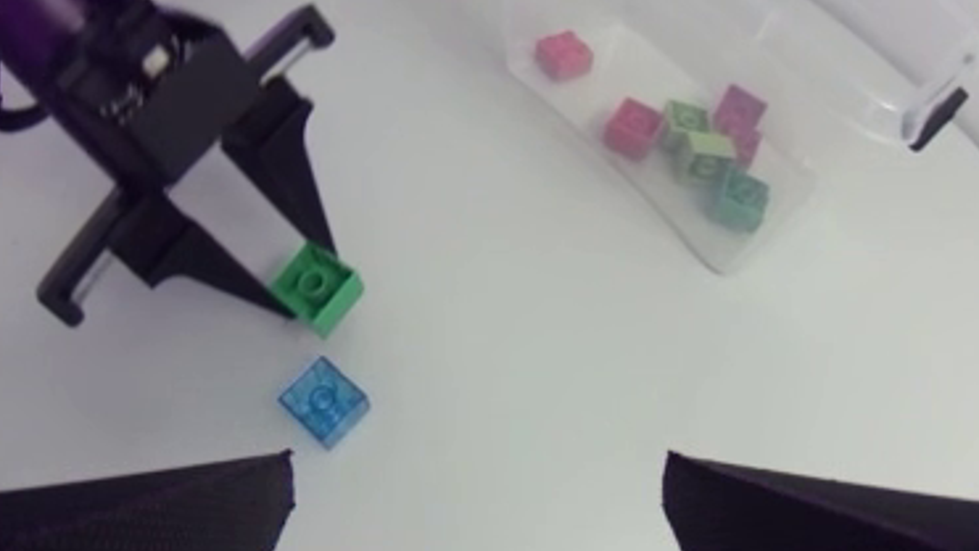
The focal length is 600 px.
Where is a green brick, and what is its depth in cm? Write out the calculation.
Pixel: (315, 283)
Edges: (293, 315), (340, 261)
Apparent span = √((340 - 293)² + (315 - 261)²) = 72 px
Physical span ≈ 3.4 cm
Depth = focal length · physical span / apparent span = 600 · 3.4 / 72 = 28.3 cm
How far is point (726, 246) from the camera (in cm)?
32.9
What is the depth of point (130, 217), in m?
0.20
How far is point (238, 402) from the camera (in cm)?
29.6
